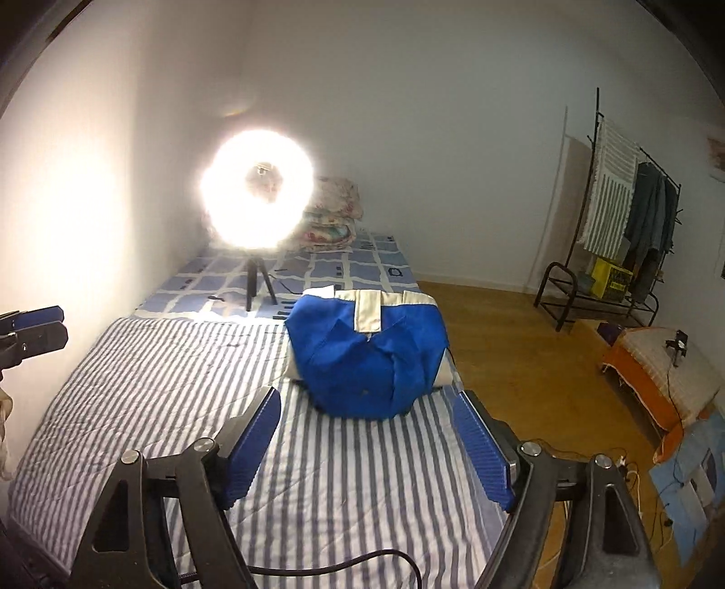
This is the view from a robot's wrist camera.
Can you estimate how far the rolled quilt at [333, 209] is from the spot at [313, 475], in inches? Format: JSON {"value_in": 38}
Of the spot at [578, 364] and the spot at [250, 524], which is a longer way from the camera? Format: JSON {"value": "spot at [578, 364]"}
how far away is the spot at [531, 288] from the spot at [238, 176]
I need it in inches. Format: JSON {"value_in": 82}
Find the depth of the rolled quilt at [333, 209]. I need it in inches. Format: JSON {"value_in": 43}
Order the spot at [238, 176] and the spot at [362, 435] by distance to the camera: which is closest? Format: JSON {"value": "spot at [362, 435]"}
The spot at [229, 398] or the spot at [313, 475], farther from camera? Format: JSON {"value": "spot at [229, 398]"}
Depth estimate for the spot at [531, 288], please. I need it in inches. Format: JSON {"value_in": 75}
